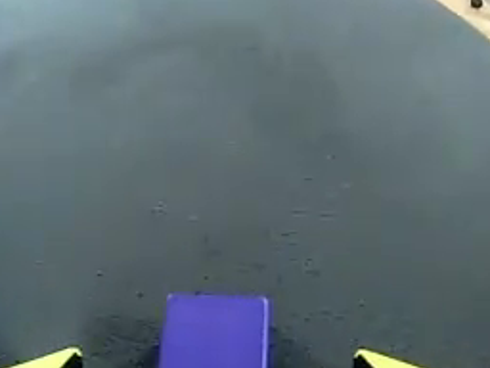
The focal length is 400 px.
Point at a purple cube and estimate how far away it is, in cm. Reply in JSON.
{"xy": [215, 347], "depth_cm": 10.4}
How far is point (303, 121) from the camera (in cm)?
18.0
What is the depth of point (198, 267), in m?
0.150
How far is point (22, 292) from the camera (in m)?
0.153
